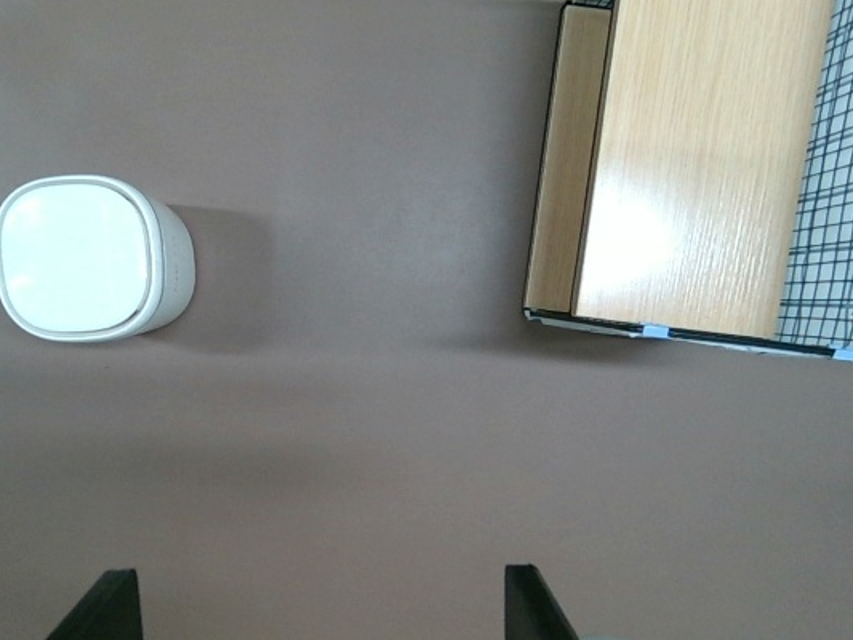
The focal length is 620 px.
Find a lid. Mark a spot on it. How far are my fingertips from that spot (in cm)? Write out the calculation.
Where the fingertips would meet: pixel (328, 560), depth ≈ 15.5 cm
Lid: pixel (74, 242), depth ≈ 48.2 cm
Ahead = object depth − fingertip depth = 48.2 − 15.5 = 32.7 cm
Right of the fingertips ≈ -22.0 cm
Down from the fingertips ≈ -13.6 cm
Total distance = √(ahead² + right² + down²) = √(32.7² + (-22.0)² + (-13.6)²) = 41.7 cm
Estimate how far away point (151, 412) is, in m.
0.631
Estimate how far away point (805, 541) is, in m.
0.651
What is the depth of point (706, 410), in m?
0.634
